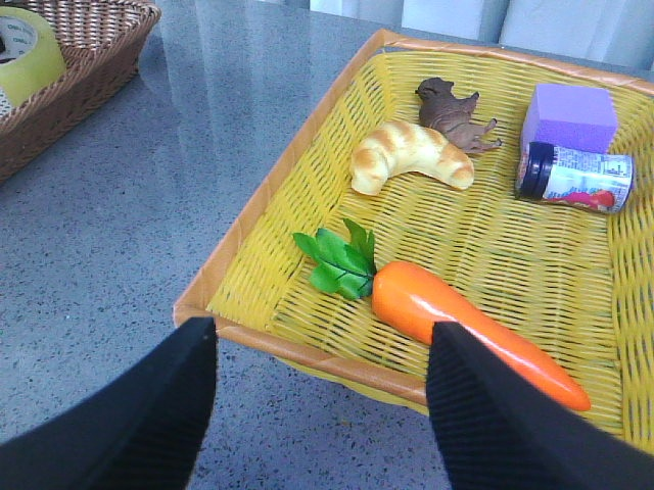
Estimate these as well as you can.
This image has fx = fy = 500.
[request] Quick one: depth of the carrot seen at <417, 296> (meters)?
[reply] 0.308 m
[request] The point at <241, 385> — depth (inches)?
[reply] 12.3 in
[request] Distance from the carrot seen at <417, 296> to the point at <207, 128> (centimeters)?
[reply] 29.7 cm
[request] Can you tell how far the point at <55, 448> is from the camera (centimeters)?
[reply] 6.3 cm
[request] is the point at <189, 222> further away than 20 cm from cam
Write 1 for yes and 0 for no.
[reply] 1
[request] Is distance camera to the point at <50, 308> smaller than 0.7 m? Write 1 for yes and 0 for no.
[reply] 1
